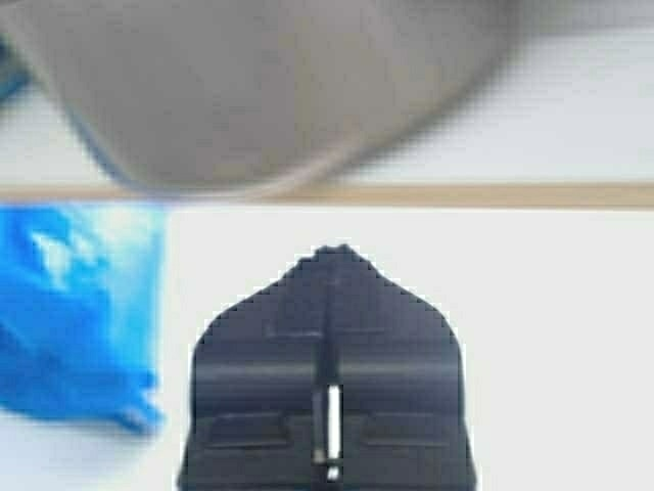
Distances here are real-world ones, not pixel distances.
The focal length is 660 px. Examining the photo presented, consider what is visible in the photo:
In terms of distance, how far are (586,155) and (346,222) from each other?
537 mm

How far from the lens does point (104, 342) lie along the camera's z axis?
0.585 m

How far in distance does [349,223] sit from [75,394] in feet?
1.201

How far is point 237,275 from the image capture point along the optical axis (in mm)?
803

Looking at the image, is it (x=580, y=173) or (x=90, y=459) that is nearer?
(x=580, y=173)

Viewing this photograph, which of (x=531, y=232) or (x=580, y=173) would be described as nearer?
(x=580, y=173)

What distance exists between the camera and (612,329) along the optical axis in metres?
0.588

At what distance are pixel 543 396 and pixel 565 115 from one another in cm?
32.2

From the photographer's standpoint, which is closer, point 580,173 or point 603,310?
point 580,173

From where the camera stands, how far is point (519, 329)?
61.9 cm

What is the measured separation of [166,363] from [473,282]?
0.341 m

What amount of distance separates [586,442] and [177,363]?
0.424 metres

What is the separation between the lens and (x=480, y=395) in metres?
0.578

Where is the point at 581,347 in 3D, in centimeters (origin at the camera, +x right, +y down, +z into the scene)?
(20.3, 10.4, 58.5)

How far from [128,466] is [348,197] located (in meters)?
0.442

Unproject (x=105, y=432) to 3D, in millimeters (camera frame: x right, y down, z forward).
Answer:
(-254, 207, 672)

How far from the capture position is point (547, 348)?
1.951ft

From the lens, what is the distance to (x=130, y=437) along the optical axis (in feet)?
2.155

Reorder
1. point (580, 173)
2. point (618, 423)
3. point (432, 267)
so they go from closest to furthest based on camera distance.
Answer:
point (580, 173)
point (618, 423)
point (432, 267)

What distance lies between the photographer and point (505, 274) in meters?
0.678

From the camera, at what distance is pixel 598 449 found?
51.1cm

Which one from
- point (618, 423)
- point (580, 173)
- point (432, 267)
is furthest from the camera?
point (432, 267)

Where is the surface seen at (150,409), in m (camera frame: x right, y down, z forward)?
(-0.198, 0.175, 0.642)
